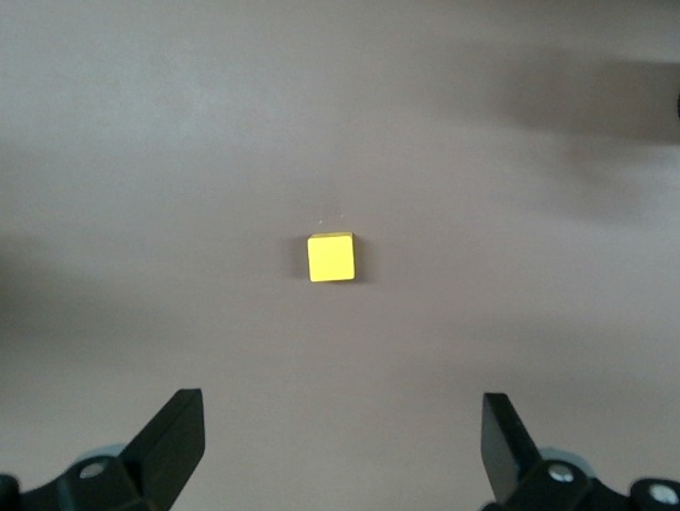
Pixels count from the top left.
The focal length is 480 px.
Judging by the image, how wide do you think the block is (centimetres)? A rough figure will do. 5
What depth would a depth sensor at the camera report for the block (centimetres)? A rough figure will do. 54
